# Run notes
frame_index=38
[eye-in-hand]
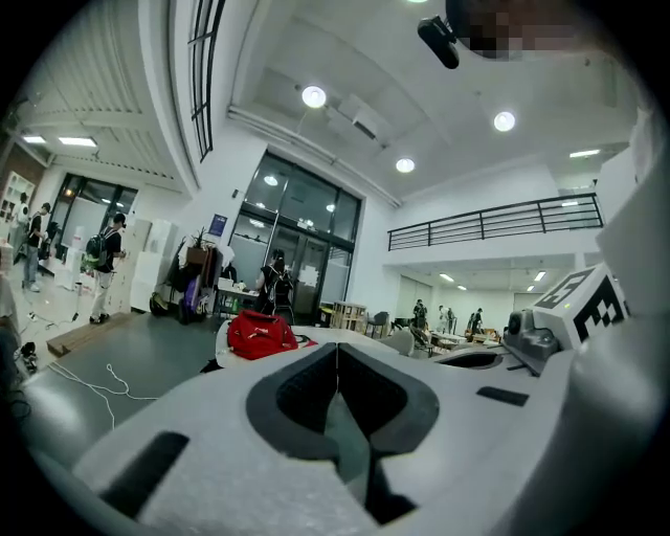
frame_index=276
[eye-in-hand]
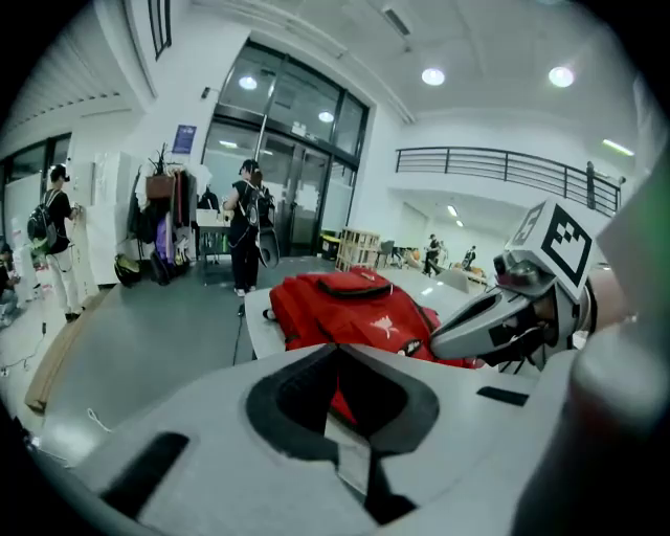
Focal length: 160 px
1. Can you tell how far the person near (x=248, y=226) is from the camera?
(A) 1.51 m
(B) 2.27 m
A
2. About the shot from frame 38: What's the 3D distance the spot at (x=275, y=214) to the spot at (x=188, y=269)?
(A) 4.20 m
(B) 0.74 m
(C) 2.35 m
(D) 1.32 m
C
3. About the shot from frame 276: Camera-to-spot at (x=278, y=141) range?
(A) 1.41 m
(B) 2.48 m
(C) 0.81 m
B
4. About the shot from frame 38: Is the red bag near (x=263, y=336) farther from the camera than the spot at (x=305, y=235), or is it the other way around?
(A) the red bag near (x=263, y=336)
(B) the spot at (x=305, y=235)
B
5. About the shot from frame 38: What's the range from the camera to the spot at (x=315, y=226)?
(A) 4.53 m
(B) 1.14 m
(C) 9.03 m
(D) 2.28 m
A
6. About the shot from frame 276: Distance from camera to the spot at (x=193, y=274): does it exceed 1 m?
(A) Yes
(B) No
A
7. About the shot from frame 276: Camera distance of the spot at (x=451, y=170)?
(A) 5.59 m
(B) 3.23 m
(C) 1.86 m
B
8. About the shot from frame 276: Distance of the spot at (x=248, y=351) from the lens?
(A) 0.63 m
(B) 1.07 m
B
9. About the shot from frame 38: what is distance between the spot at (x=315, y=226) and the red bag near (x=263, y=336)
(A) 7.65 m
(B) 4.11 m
B
